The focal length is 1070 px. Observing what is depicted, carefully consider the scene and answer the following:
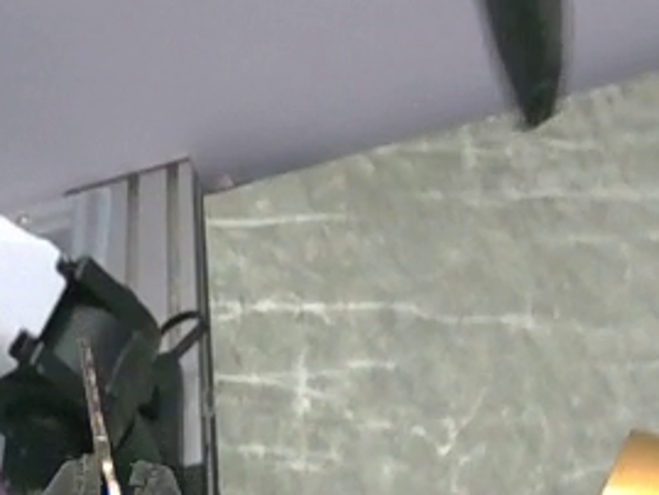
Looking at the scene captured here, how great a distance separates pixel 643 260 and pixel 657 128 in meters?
0.116

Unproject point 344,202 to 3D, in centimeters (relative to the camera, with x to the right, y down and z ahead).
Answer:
(0.6, -2.8, 70.9)

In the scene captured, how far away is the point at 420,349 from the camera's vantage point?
0.599 meters

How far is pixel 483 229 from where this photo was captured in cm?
66.0

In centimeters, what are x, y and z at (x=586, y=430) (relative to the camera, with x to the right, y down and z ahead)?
(12.3, 9.0, 53.7)

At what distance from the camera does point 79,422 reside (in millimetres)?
457

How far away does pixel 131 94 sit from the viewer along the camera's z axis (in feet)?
2.416

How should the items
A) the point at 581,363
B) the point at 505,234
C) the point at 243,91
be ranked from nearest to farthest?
the point at 581,363, the point at 505,234, the point at 243,91

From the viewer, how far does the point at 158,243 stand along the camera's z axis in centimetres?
71.4

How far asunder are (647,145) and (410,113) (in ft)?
0.532

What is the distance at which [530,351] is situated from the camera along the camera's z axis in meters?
0.582

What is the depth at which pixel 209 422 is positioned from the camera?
1.936ft

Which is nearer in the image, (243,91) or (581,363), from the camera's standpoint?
(581,363)

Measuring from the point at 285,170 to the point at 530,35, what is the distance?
0.640 metres

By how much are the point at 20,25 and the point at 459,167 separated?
29.9cm

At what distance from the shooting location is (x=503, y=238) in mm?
649

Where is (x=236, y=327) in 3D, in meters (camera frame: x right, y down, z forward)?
(-0.058, 0.049, 0.644)

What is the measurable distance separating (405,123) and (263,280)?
0.571 ft

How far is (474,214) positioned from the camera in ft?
2.207

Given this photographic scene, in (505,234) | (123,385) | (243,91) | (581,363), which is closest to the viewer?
(123,385)

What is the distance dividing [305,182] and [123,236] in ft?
0.424

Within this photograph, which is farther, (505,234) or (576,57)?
(576,57)
